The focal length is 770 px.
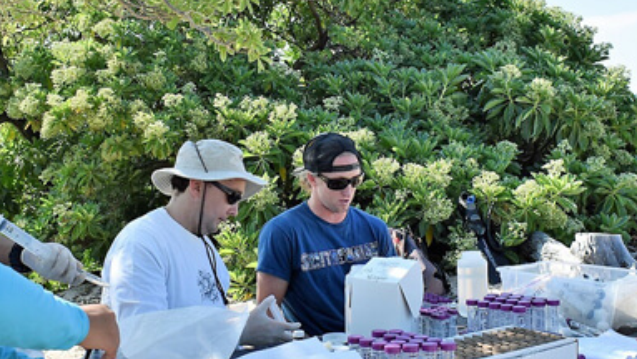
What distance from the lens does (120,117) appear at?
7383mm

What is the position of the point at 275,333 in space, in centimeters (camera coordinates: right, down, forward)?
(-14, 49, 244)

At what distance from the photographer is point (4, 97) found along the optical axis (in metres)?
8.58

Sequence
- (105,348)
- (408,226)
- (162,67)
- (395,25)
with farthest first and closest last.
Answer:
(395,25)
(162,67)
(408,226)
(105,348)

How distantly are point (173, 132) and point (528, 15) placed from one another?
18.6 ft

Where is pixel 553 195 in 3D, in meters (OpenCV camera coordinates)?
(2.05, 0.14, 6.81)

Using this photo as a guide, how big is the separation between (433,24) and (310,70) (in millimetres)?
1989

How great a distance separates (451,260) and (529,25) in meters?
5.08

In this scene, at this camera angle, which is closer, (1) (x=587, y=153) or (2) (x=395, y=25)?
(1) (x=587, y=153)

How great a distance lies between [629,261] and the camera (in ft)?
10.5

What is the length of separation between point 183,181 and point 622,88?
24.5 ft

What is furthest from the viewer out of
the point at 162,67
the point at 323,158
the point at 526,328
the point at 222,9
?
the point at 162,67

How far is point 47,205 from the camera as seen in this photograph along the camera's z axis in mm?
7681

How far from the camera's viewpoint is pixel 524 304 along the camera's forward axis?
2.50m

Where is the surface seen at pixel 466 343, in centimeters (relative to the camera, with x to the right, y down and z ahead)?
(43, 48, 225)

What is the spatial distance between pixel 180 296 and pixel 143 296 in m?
0.17

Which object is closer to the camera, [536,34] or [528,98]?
[528,98]

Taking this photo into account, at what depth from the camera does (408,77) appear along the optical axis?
873 cm

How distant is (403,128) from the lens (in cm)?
780

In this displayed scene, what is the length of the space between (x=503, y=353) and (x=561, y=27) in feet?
29.9

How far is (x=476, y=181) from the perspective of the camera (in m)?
6.77

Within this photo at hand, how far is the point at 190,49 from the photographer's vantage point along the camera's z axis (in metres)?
8.48
